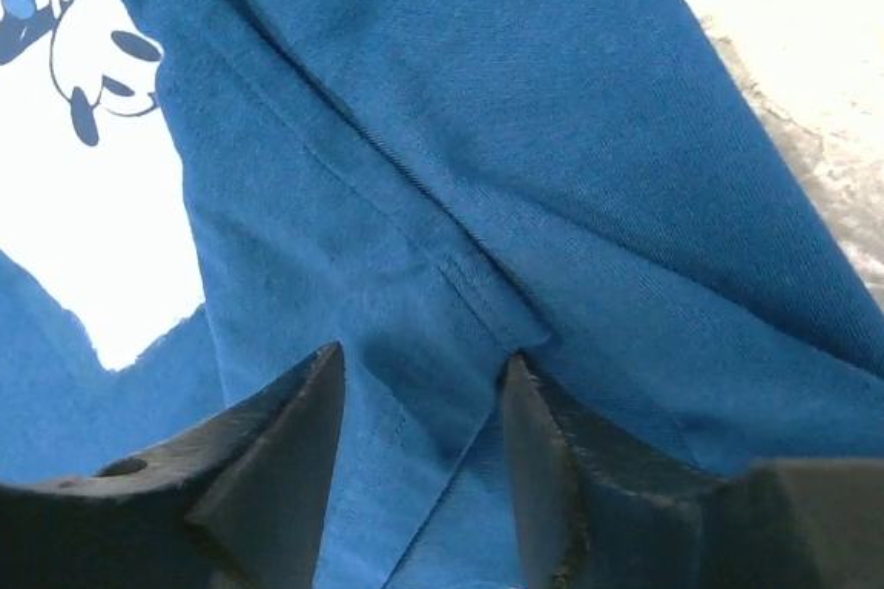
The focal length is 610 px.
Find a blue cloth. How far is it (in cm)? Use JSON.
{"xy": [468, 141], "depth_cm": 12.9}
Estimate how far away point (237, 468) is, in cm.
7.5
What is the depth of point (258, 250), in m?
0.16
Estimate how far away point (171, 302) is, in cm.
18.1
